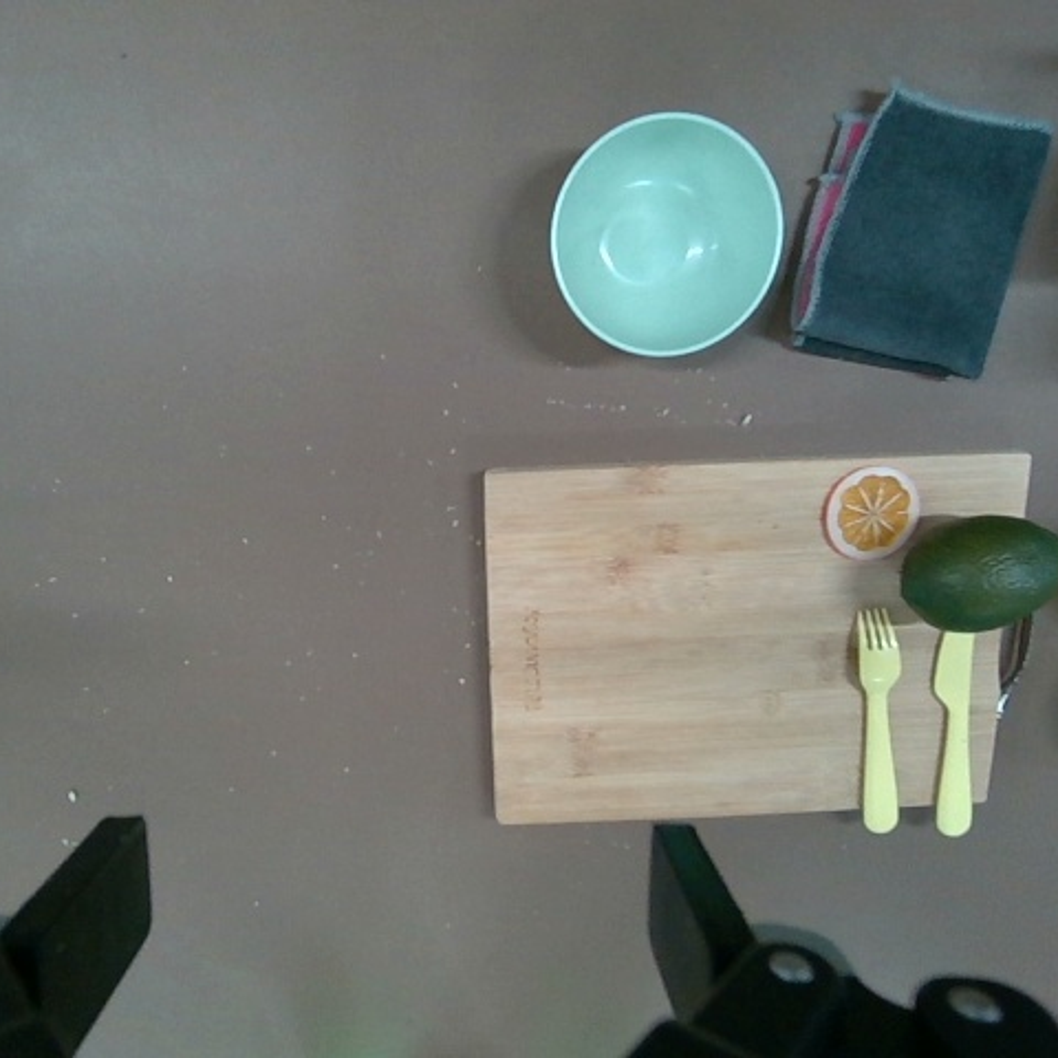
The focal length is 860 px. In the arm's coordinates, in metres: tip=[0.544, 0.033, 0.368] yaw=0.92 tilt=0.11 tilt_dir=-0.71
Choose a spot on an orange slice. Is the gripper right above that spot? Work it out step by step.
Orange slice: pixel (871, 505)
Where the gripper would land: (443, 495)
Gap right in the image ≈ 0.257 m
Gap up in the image ≈ -0.007 m
Image right, in the arm's axes = (cos(yaw), sin(yaw)) = (cos(0.92), sin(0.92)) = (0.606, 0.796)
Image up, in the arm's axes = (-sin(yaw), cos(yaw)) = (-0.796, 0.606)
Move = gap right × image right + gap up × image up = 0.257 × (0.606, 0.796) + (-0.007) × (-0.796, 0.606) = (0.161, 0.200) m
New position = tip + move = (0.544, 0.033) + (0.161, 0.200) = (0.705, 0.233) m
Distance to move = √(0.161² + 0.200²) = 0.257 m
Lined up (within 0.02 m)? 0.257 ≥ 0.02, so no
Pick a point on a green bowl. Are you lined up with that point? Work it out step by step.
Green bowl: pixel (666, 221)
Where the gripper would land: (443, 495)
Gap right in the image ≈ 0.128 m
Gap up in the image ≈ 0.157 m
Image right, in the arm's axes = (cos(yaw), sin(yaw)) = (cos(0.92), sin(0.92)) = (0.606, 0.796)
Image up, in the arm's axes = (-sin(yaw), cos(yaw)) = (-0.796, 0.606)
Move = gap right × image right + gap up × image up = 0.128 × (0.606, 0.796) + 0.157 × (-0.796, 0.606) = (-0.047, 0.197) m
New position = tip + move = (0.544, 0.033) + (-0.047, 0.197) = (0.497, 0.230) m
Distance to move = √((-0.047)² + 0.197²) = 0.203 m
Lined up (within 0.02 m)? 0.203 ≥ 0.02, so no
